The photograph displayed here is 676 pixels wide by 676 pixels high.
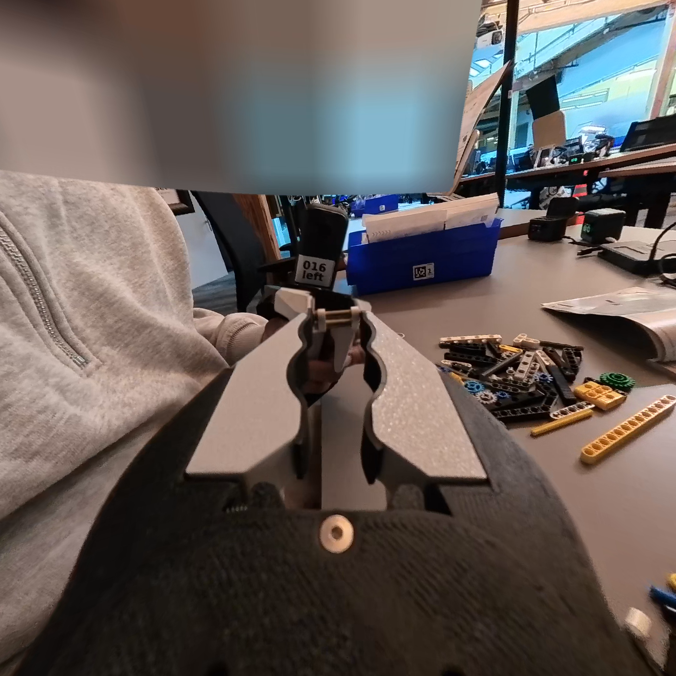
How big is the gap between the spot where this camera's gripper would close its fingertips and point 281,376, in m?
0.070

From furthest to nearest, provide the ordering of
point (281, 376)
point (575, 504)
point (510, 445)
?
point (575, 504) > point (281, 376) > point (510, 445)

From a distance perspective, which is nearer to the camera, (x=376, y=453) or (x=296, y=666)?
(x=296, y=666)

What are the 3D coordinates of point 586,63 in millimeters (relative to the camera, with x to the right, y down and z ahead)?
(4251, -4697, 4854)

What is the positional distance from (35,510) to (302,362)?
148mm

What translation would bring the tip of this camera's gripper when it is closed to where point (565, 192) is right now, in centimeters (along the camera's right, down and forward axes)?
(243.9, -154.6, 288.7)

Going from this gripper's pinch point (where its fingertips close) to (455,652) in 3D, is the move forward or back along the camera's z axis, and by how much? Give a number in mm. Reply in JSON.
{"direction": "back", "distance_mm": 115}

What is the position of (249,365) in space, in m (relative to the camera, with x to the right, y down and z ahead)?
(-0.030, 0.009, 0.095)

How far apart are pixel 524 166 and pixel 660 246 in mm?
4038

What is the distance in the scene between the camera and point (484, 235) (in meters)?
0.513

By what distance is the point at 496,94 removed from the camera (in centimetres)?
464.8

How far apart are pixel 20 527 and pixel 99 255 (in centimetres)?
16.5

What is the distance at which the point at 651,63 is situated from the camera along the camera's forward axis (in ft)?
14.771

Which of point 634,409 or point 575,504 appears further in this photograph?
point 634,409

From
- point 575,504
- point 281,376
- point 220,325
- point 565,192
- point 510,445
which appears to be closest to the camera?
point 510,445

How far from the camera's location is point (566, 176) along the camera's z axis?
2.146 metres

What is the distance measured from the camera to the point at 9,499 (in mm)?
113

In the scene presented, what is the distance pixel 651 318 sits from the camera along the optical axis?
26.9cm

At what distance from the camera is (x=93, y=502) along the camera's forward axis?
15.2 cm

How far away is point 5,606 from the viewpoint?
0.112 m

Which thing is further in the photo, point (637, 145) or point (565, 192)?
point (565, 192)

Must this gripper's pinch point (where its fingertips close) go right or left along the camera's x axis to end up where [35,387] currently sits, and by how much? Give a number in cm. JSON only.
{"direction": "left", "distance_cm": 14.3}

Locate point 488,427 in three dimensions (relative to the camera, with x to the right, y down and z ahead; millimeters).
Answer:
(39, 24, 74)

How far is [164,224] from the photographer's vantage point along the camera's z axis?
0.275 metres

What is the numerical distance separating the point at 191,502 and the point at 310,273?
0.873 ft

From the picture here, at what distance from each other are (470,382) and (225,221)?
45.23 inches

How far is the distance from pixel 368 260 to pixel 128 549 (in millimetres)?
536
